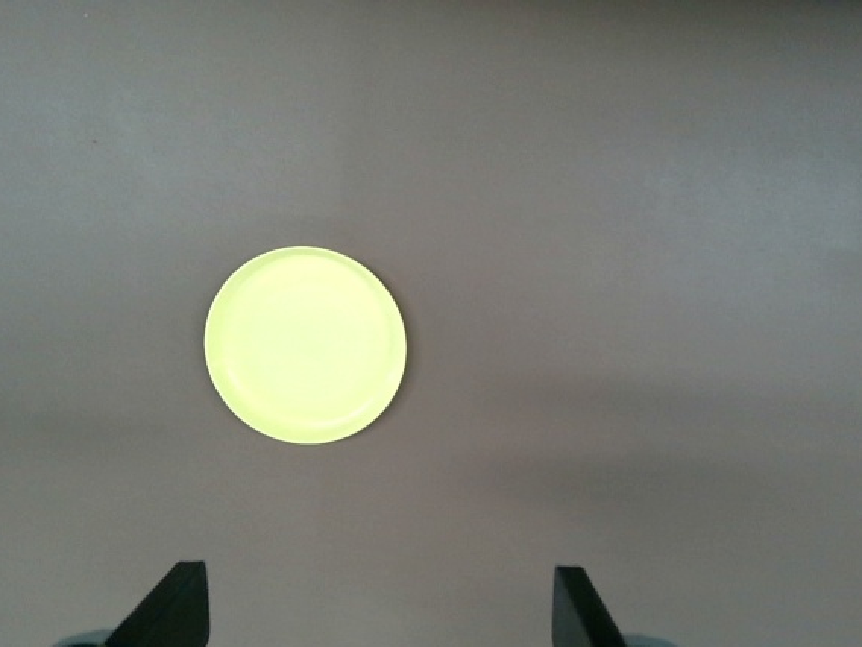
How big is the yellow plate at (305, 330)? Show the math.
Actual span ≈ 18.5 cm
Edges: (205, 344), (405, 344)
Span in pixels = 405 − 205 = 200 px
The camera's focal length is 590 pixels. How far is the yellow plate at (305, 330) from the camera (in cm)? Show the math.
Distance = focal length × actual span / span in pixels = 590 × 18.5 / 200 = 54.6 cm
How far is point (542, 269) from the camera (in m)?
0.55
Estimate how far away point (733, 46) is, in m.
0.52
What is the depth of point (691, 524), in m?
0.61
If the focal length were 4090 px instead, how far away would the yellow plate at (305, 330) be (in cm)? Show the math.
Distance = focal length × actual span / span in pixels = 4090 × 18.5 / 200 = 378.3 cm
